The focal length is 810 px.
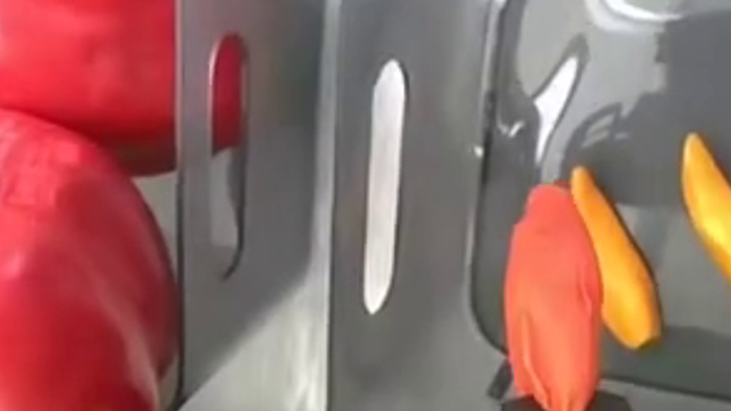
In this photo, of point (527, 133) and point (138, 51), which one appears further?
point (527, 133)

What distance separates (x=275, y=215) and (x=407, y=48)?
2.49 inches

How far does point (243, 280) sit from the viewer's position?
239 mm

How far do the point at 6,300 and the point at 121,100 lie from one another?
0.184 ft

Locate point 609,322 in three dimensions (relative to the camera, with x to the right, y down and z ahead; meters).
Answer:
(0.071, 0.034, 0.227)

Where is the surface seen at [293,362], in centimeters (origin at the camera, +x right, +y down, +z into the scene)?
(-2.4, 5.4, 27.9)

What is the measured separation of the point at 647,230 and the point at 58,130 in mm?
154

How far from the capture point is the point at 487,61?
0.237 m

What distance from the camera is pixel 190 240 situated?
0.203 meters

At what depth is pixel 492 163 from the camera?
241 millimetres

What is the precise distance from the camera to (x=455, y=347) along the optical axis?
251 millimetres

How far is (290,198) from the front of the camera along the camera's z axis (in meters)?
0.256

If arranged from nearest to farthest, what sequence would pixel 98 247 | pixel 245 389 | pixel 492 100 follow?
pixel 98 247 → pixel 492 100 → pixel 245 389

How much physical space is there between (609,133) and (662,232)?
3.3cm

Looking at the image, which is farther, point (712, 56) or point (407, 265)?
point (407, 265)

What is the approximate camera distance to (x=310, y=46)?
254 millimetres

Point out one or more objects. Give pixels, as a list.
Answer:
- orange-red chili pepper (550, 307)

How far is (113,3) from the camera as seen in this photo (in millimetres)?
192
